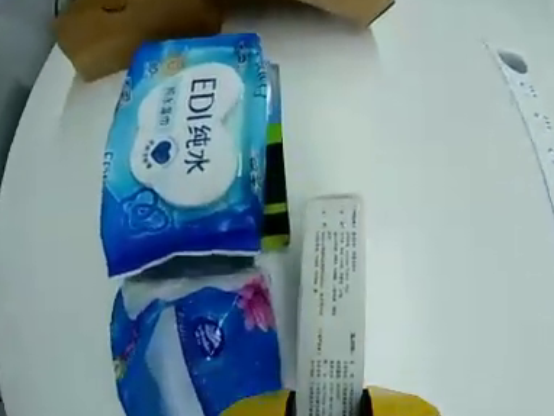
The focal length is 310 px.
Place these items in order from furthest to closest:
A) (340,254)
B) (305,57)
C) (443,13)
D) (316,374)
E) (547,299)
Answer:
(443,13), (305,57), (547,299), (340,254), (316,374)

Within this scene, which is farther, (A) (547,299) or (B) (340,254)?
(A) (547,299)

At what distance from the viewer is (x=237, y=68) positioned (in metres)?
0.20

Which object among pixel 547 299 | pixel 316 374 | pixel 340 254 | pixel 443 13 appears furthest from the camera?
pixel 443 13

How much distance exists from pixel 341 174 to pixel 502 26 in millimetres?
331

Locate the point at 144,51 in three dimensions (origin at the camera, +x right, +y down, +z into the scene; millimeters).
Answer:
(-109, -127, 205)

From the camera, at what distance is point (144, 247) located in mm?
167

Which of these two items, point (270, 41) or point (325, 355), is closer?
point (325, 355)

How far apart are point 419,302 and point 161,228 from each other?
16.9 cm

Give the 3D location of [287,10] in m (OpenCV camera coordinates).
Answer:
(0.002, -0.211, 0.277)

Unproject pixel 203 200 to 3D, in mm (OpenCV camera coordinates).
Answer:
(-43, -5, 176)

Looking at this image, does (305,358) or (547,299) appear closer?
(305,358)

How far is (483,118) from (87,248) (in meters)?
0.35

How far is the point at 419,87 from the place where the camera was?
0.23m

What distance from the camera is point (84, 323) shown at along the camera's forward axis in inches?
7.61

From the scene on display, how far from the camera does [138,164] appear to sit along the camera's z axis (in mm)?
183

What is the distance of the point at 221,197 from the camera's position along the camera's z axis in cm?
17.5

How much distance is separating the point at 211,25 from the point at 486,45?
0.29m

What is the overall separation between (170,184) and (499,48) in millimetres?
366

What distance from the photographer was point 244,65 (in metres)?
0.20

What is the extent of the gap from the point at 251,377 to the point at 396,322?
0.10m

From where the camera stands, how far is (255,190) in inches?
6.82

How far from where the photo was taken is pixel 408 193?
20.1 cm
